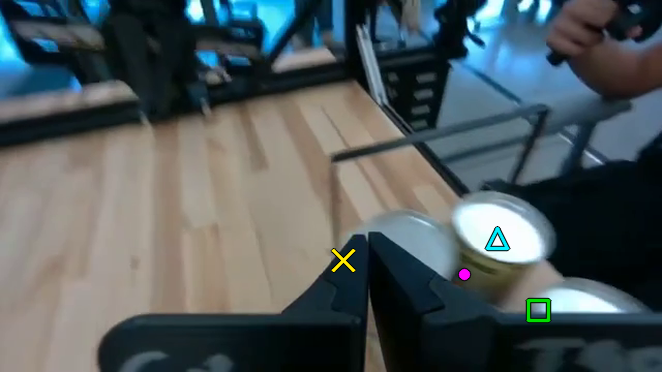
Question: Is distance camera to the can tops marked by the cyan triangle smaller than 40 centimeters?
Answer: Yes.

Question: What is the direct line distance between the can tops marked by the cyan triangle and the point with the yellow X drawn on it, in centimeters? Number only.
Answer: 19.1

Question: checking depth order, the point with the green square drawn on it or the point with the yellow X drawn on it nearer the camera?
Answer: point with the yellow X drawn on it

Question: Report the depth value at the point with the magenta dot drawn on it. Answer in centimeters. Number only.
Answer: 24.4

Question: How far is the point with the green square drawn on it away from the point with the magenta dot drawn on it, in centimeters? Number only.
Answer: 5.5

